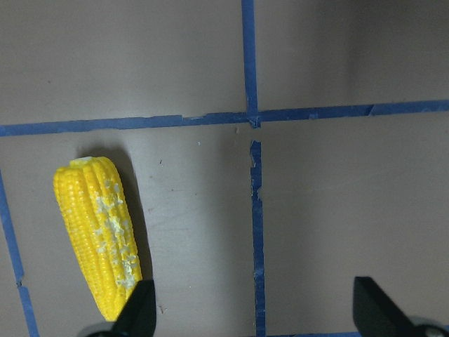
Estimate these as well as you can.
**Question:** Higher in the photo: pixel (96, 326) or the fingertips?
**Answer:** the fingertips

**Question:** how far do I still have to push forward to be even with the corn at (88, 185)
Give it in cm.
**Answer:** 9.9 centimeters

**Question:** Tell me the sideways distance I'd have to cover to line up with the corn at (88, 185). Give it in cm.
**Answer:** left: 12.1 centimeters

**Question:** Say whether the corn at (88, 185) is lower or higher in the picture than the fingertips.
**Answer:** higher

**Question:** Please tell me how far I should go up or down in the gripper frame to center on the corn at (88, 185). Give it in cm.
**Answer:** up: 3.5 centimeters

